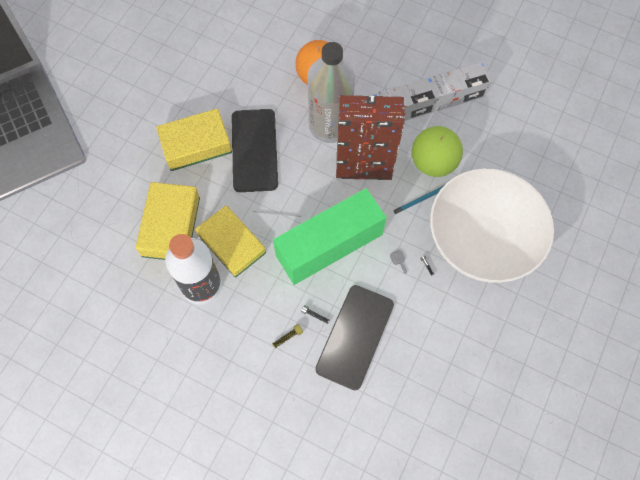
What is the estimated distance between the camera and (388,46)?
1191 millimetres

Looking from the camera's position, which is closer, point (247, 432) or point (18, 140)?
point (247, 432)

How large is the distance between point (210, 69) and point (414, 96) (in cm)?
34.9

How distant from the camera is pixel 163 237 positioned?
1019 millimetres

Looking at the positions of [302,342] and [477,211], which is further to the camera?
[477,211]

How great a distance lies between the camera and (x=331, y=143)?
112.1cm

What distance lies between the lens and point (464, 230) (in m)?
1.061

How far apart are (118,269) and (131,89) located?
12.55 inches

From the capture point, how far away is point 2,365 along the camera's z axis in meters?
0.987

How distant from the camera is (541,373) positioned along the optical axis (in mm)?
986

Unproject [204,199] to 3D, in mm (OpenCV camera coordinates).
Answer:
(-181, -64, 1083)

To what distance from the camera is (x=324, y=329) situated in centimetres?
100.8

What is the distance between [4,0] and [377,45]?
60.0cm

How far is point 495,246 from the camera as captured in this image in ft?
3.451

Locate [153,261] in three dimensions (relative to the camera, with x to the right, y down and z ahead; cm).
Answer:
(-25.2, 3.3, 104.6)

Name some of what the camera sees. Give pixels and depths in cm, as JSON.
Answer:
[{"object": "sponge", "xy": [166, 217], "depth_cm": 103.1}]

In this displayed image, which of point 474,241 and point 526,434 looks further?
point 474,241

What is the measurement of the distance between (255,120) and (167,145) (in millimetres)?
149
